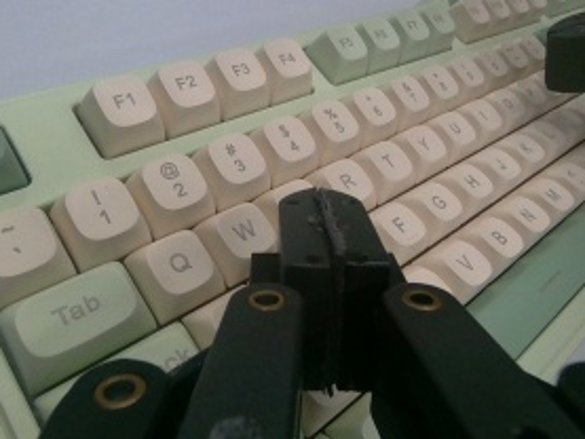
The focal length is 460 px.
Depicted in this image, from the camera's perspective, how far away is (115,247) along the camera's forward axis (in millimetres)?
100

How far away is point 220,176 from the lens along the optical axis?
0.117 m

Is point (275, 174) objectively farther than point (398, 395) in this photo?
Yes

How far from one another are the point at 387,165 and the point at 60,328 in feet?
0.331

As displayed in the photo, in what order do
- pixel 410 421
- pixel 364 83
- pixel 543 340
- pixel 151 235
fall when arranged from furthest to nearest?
pixel 364 83
pixel 543 340
pixel 151 235
pixel 410 421

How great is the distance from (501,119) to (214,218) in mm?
125

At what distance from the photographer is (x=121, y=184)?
0.344 feet

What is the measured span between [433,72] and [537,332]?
0.098 m

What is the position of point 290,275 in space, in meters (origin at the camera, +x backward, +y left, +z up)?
(-0.079, 0.001, -0.010)

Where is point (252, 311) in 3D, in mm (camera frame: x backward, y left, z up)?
(-70, 6, -14)

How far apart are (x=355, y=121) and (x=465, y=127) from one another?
47 millimetres

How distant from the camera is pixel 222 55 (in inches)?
5.34

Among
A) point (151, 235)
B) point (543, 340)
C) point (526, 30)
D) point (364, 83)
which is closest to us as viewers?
point (151, 235)

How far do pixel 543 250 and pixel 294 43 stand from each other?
0.344 ft

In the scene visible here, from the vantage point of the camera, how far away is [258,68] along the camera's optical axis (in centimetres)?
14.0

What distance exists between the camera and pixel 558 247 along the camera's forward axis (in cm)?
15.0

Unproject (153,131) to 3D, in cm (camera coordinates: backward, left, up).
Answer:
(-12.0, 3.7, 2.3)

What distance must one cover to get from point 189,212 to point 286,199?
24 millimetres

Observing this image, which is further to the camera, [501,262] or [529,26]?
[529,26]

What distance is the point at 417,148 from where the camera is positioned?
0.499 ft

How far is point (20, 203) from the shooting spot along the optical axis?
0.335 feet

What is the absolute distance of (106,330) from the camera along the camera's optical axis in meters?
0.089

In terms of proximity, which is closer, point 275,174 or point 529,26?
point 275,174
